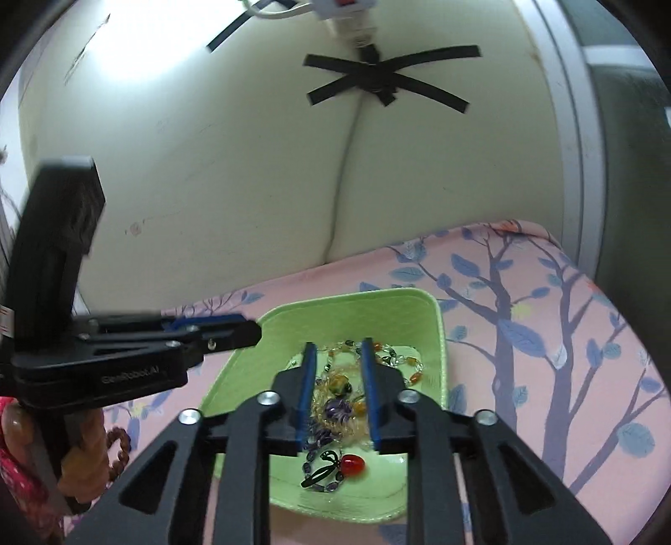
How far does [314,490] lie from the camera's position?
0.437ft

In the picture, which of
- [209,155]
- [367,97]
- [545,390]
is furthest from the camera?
[209,155]

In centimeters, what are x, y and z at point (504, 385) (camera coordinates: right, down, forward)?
(12.2, 7.3, 14.8)

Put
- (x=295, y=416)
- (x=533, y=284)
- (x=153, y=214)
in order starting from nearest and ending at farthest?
(x=295, y=416), (x=533, y=284), (x=153, y=214)

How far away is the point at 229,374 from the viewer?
0.198 meters

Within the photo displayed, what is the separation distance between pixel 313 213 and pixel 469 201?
8.58 inches

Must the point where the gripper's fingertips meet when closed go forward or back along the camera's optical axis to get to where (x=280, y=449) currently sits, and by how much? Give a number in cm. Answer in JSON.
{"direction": "back", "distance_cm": 6.4}

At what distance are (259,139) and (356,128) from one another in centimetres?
12.8

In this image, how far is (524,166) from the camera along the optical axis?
0.256 meters

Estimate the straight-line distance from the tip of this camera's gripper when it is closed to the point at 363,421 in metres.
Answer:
0.070

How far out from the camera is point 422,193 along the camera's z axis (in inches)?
12.23

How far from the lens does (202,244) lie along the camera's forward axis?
0.402 meters

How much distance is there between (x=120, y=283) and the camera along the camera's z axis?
0.494m

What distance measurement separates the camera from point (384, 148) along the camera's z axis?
0.931 feet

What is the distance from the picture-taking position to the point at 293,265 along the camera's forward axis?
0.405 meters

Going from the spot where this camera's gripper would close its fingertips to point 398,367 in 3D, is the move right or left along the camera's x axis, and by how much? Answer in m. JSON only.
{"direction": "right", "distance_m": 0.049}

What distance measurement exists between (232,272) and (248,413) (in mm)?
399

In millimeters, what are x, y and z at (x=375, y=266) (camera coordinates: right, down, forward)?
(54, -27, 356)

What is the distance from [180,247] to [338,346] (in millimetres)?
362

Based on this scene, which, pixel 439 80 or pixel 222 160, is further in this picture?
pixel 222 160

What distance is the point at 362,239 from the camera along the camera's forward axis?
0.363m

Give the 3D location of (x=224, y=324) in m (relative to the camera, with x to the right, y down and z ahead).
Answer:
(-0.066, 0.023, 0.140)

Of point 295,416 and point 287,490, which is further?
point 287,490

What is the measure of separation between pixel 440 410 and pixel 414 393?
0.011 m

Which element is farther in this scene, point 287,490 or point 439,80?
point 439,80

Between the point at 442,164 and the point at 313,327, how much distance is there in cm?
25.4

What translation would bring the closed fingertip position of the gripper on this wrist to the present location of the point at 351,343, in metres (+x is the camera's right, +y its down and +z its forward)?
(0.012, 0.016, 0.103)
